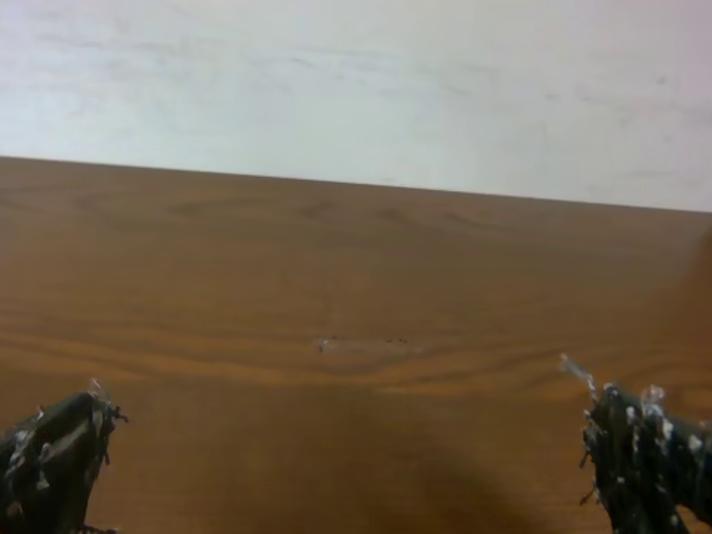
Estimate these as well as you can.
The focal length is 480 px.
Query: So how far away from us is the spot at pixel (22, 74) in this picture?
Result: 523 mm
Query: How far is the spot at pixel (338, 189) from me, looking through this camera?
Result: 596 mm
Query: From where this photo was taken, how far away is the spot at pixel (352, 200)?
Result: 571 mm
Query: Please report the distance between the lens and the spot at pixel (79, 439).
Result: 83 mm
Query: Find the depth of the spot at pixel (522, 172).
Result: 623 mm
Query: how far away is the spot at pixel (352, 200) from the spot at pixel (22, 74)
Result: 399 mm
